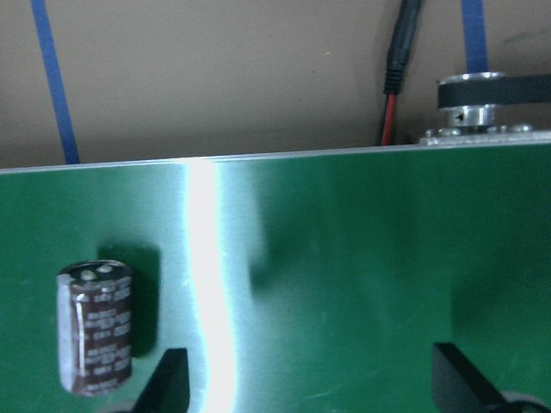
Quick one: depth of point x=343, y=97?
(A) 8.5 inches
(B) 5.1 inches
A
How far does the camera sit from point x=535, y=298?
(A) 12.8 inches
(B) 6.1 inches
B
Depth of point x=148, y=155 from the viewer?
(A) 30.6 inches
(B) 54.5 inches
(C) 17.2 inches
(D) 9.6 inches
D
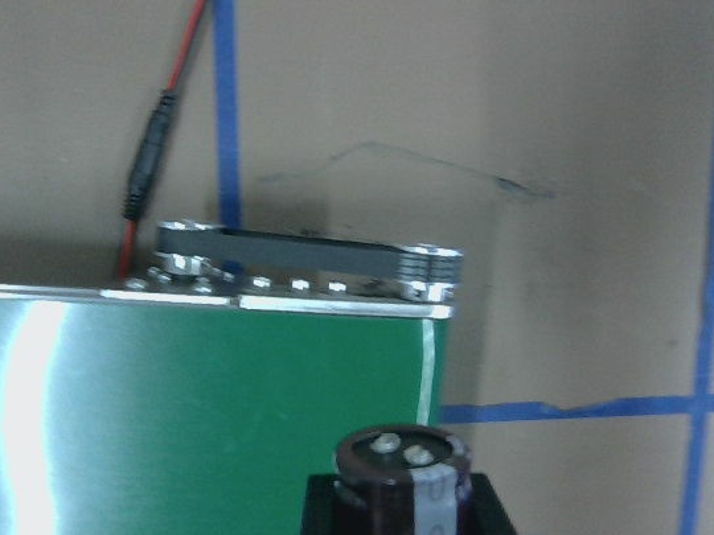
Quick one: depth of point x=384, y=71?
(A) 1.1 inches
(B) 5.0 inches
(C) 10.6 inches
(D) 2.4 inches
C
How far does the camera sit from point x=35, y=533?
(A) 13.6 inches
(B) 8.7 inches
B
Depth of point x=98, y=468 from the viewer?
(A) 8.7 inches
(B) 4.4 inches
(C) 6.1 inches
A
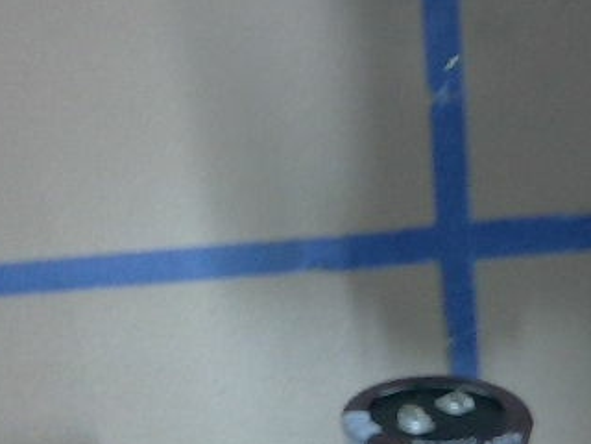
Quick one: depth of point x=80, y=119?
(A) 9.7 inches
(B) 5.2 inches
A
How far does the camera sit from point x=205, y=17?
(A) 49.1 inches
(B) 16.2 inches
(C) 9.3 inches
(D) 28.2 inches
C
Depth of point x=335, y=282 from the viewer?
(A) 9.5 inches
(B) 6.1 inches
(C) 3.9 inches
A
